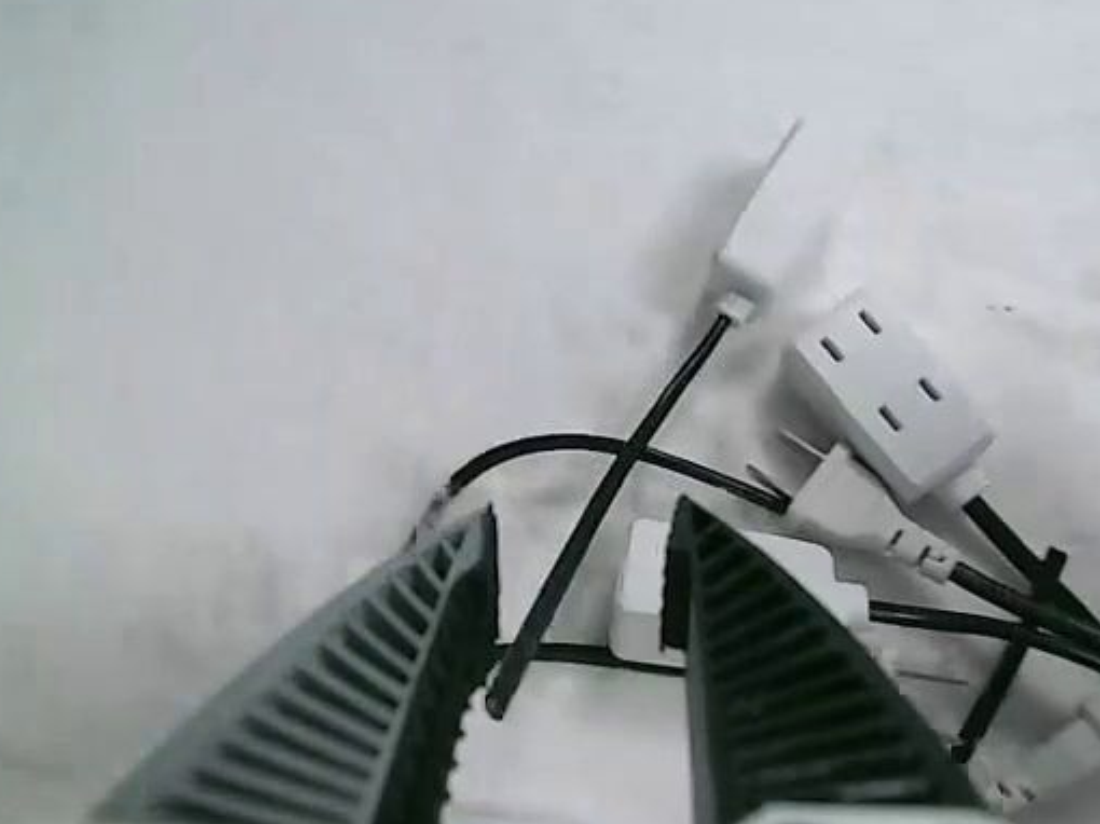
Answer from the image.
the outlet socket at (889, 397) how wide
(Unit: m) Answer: 0.026 metres
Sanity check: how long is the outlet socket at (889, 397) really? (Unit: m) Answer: 0.044 metres
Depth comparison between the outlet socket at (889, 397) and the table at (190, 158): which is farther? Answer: The table
